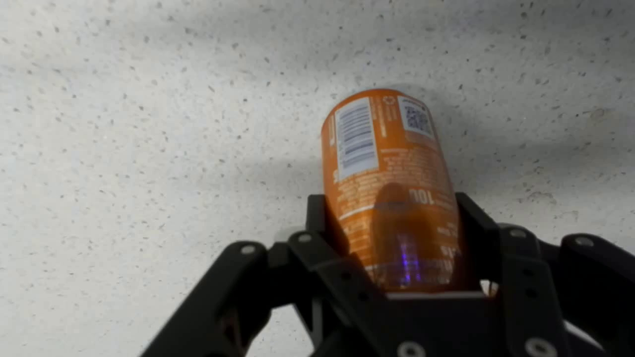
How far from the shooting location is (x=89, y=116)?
0.624 ft

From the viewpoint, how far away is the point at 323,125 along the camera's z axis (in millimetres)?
185

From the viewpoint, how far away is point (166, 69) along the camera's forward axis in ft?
0.575

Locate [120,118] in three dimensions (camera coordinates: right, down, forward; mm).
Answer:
(-106, -30, 191)

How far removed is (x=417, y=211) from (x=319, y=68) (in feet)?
0.288

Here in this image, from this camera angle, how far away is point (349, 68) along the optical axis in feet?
0.583

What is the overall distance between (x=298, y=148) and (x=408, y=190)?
86 millimetres

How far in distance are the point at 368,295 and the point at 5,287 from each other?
322 mm

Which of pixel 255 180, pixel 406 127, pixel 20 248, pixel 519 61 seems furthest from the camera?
pixel 20 248

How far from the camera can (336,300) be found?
0.086 metres

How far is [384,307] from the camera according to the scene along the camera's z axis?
0.265 ft

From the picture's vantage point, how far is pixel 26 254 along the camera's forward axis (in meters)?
0.254

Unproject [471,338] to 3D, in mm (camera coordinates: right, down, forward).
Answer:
(34, 37, 81)

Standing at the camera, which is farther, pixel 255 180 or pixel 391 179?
pixel 255 180

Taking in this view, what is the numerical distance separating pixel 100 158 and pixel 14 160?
49 millimetres

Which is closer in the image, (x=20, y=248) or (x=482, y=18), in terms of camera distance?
(x=482, y=18)

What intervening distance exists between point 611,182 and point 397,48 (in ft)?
0.554

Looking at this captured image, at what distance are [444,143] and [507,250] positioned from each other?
0.352 feet

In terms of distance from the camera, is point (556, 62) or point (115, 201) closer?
point (556, 62)

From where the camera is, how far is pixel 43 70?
0.571 ft

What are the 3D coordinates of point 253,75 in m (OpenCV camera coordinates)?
(-0.033, -0.049, 0.179)

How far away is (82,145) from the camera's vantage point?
201 mm

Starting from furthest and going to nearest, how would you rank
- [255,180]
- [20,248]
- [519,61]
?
[20,248] > [255,180] > [519,61]
